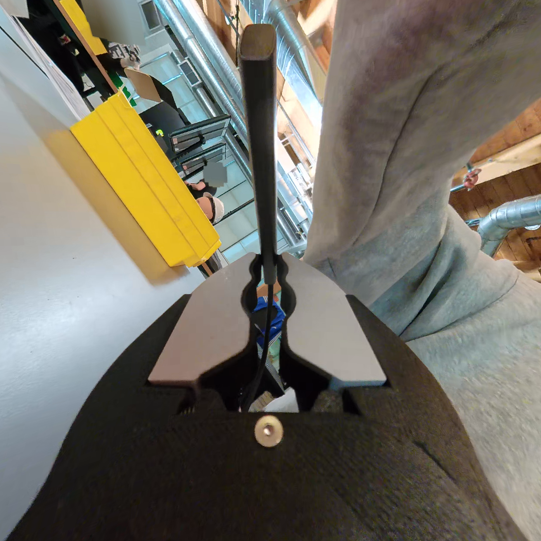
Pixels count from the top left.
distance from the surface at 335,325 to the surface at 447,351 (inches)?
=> 9.4 inches.
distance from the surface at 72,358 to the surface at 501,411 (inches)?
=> 12.0 inches.
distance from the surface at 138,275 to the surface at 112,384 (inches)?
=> 8.8 inches.
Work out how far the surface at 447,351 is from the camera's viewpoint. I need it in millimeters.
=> 242 millimeters.
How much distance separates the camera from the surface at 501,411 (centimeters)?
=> 19.0 centimeters.
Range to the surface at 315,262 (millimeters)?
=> 185 millimeters.
